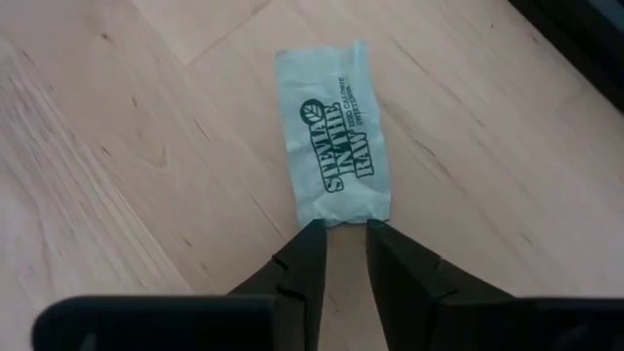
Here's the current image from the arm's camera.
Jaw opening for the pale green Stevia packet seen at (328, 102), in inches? approx. 1.3in
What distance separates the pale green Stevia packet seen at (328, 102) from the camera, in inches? approx. 4.3in
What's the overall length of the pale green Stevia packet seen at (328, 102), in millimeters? approx. 62mm
